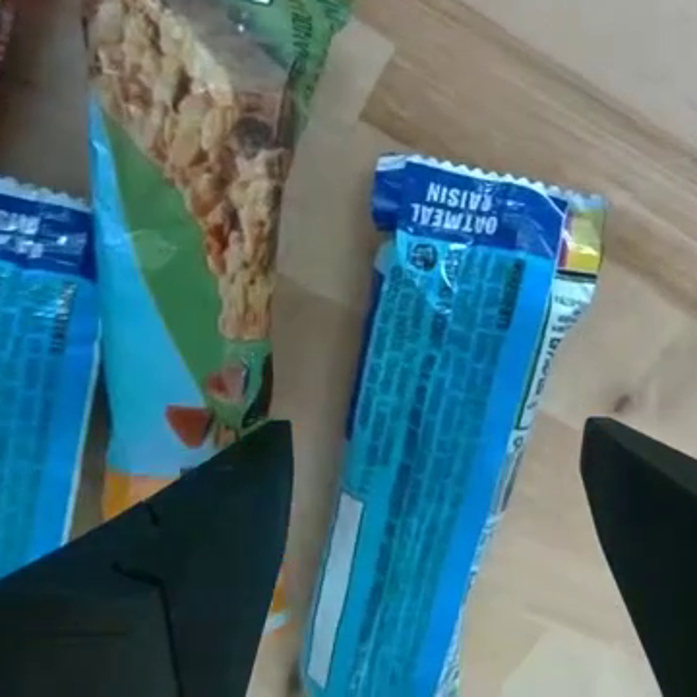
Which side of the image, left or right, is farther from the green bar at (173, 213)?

Right.

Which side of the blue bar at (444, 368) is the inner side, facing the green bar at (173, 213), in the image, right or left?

Left.

